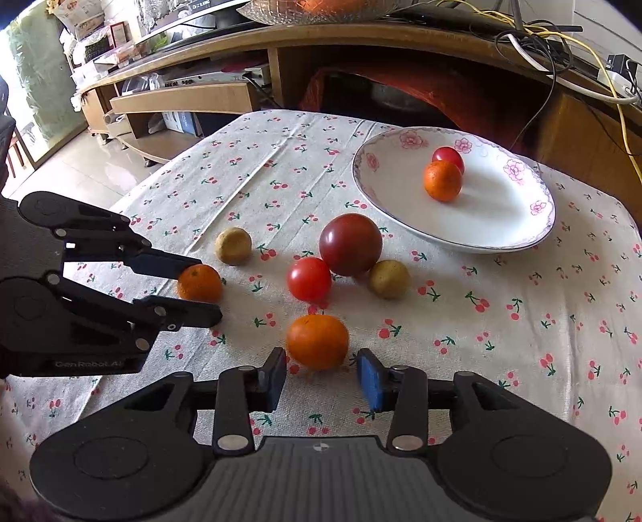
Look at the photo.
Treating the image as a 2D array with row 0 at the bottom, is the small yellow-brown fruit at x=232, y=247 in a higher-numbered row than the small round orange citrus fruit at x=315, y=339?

yes

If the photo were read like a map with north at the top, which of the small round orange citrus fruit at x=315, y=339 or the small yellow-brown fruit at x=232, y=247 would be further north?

the small yellow-brown fruit

